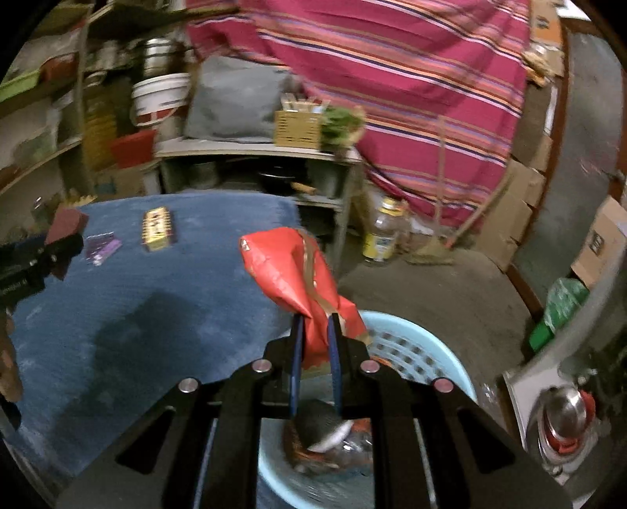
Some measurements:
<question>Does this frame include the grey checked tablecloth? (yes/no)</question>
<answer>No.</answer>
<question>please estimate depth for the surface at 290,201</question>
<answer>56.2 cm.</answer>
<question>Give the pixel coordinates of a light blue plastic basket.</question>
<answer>423,352</answer>
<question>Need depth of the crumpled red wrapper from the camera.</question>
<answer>12.6 cm.</answer>
